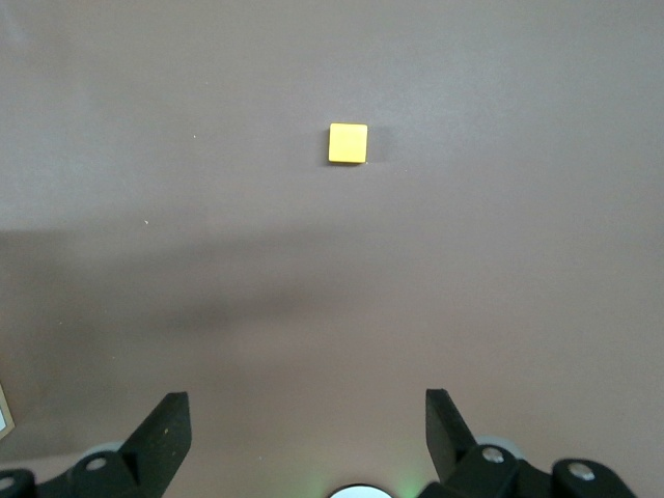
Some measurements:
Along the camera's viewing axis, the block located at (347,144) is 0.544m out.
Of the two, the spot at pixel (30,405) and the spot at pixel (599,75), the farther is the spot at pixel (30,405).
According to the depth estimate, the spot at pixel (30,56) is 0.572m from the camera.
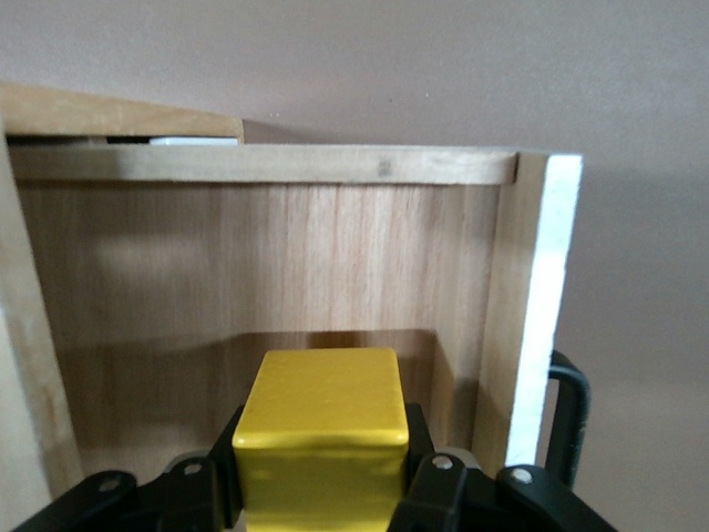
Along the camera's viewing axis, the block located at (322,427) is 0.125m out.
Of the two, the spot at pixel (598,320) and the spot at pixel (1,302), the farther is the spot at pixel (598,320).
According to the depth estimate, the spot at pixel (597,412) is 0.333m from the camera.
